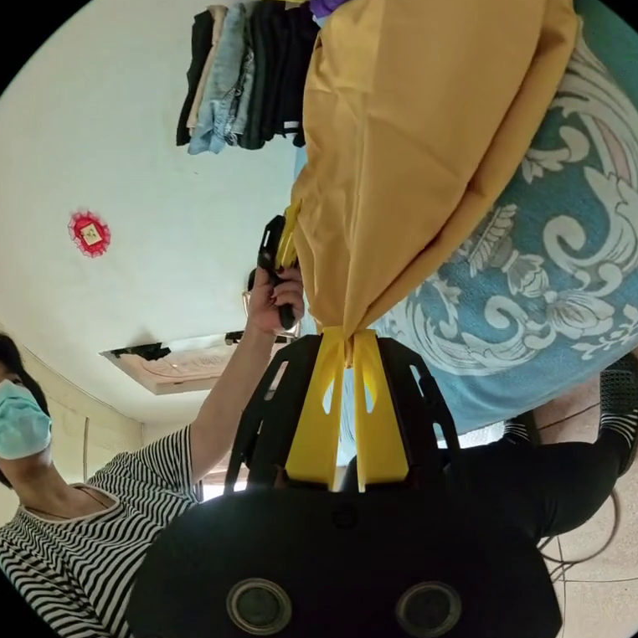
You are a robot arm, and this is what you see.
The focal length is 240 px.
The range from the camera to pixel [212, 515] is 0.04 m.
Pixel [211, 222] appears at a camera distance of 1.10 m.
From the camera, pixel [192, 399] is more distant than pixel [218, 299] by 1.28 m.
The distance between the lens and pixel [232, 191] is 1.00 m.
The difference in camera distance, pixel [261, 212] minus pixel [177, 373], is -1.27 m.
